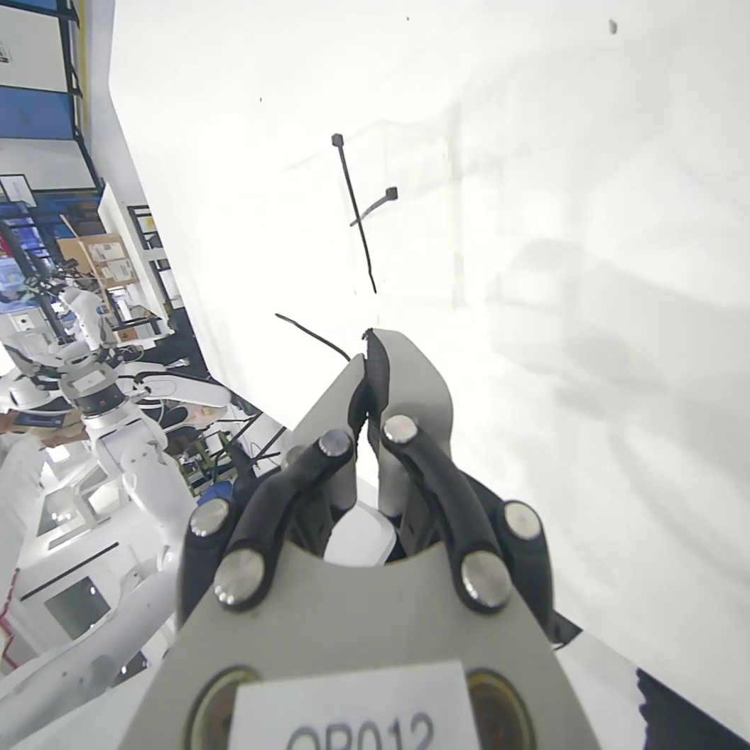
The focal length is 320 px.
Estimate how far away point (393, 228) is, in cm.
19.8
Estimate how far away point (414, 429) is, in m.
0.09
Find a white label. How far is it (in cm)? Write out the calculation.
Position in the image: (355, 710)
Endpoints: (234, 705), (471, 705)
Apparent size = 471 - 234 = 237 px
True size ~ 3.3 cm
Distance from the camera = focal length * true size / apparent size = 320 * 3.3 / 237 = 4.5 cm
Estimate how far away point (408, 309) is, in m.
0.21
